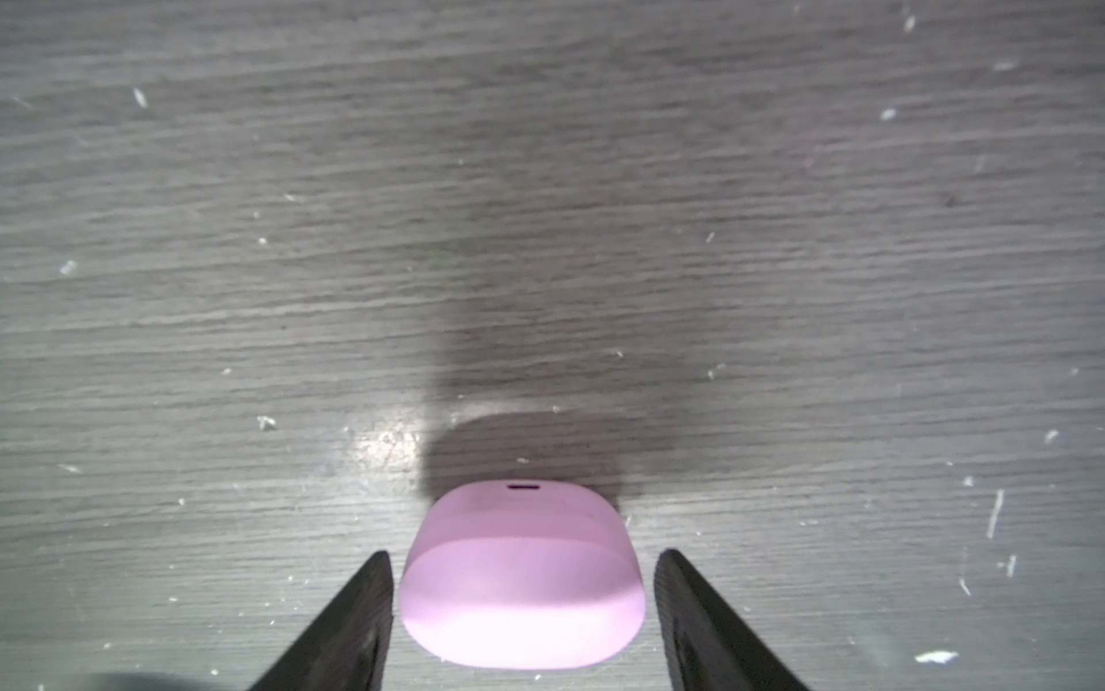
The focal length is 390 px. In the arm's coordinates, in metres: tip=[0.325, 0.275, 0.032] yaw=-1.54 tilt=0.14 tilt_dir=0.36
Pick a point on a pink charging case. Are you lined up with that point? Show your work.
Pink charging case: pixel (500, 615)
Going straight down, the gripper lands at: (535, 569)
Offset right in the image ≈ -0.008 m
Offset up in the image ≈ -0.003 m
Image right, in the arm's axes = (cos(yaw), sin(yaw)) = (cos(-1.54), sin(-1.54)) = (0.031, -1.000)
Image up, in the arm's axes = (-sin(yaw), cos(yaw)) = (1.000, 0.031)
Move = offset right * image right + offset up * image up = -0.008 * (0.031, -1.000) + (-0.003) * (1.000, 0.031) = (-0.003, 0.008) m
New position = tip + move = (0.325, 0.275) + (-0.003, 0.008) = (0.322, 0.283) m
Distance to move = sqrt((-0.003)^2 + 0.008^2) = 0.009 m
Lined up (within 0.02 m)? 0.009 < 0.02, so yes
